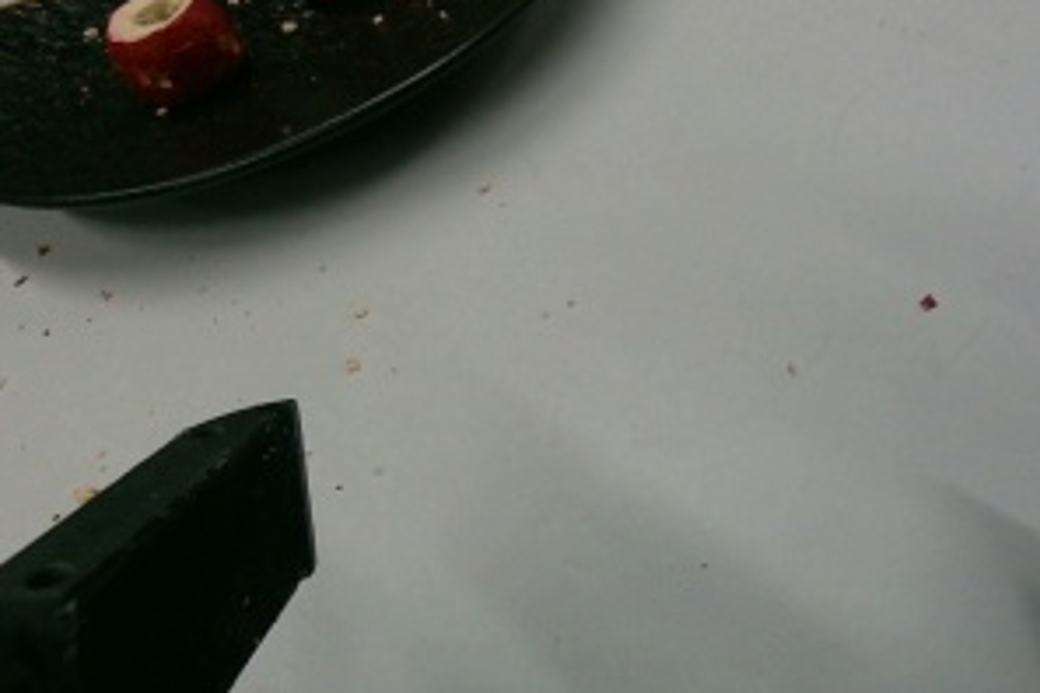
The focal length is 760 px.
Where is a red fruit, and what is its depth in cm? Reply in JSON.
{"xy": [173, 43], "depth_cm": 18.5}
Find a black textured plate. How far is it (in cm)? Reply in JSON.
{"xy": [29, 127], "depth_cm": 19.8}
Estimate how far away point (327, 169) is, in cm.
18.7
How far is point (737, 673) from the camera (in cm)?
10.3
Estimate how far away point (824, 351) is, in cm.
12.9
